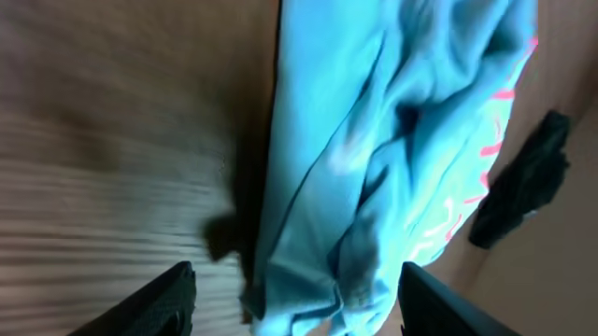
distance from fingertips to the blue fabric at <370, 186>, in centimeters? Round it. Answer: 6
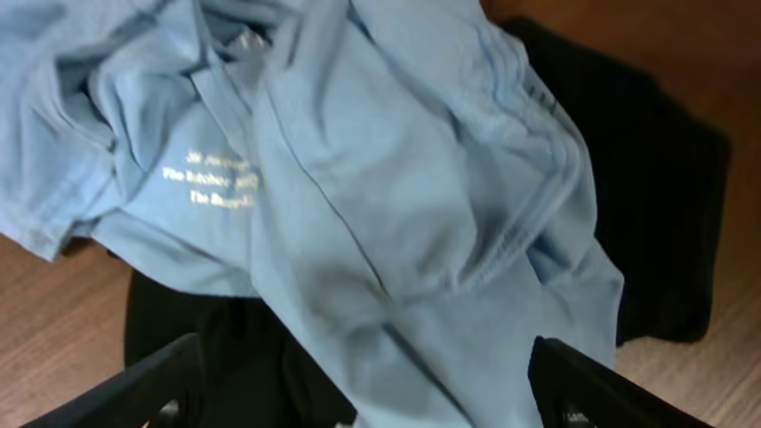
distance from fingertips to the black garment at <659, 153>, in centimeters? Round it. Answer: 21
